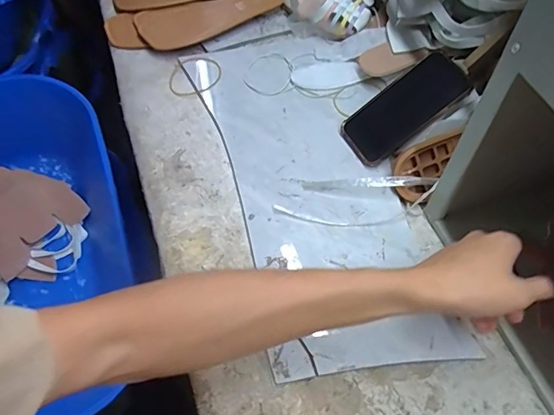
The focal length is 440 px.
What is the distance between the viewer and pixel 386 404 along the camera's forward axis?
0.398 meters

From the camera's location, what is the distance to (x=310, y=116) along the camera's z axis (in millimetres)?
579

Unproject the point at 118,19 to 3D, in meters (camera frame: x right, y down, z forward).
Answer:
(-0.228, -0.270, 0.671)

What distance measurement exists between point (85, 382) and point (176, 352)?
0.059 meters

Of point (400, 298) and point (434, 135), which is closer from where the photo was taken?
point (400, 298)

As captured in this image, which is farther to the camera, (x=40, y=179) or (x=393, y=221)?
(x=40, y=179)

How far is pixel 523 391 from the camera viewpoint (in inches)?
15.81

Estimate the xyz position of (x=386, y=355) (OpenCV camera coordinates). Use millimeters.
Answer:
(106, 143, 415)

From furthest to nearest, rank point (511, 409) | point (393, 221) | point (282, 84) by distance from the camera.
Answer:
point (282, 84)
point (393, 221)
point (511, 409)

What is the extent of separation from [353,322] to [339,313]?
0.015 metres

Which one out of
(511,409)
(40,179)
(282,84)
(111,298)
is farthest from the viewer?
(40,179)

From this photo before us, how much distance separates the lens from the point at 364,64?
600mm

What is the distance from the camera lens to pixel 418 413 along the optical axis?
39.4 cm

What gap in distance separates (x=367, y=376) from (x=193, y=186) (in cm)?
28.6

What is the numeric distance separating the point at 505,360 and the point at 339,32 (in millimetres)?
477

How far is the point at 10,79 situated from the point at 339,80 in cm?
56.3

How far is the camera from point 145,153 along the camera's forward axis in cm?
55.4

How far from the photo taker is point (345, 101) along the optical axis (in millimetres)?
594

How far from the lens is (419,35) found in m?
0.612

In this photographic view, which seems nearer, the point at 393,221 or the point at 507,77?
the point at 507,77

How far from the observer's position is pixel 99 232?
84.9 cm

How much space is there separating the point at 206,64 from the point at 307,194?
0.251 metres

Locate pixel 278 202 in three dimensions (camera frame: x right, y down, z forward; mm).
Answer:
(3, -5, 508)
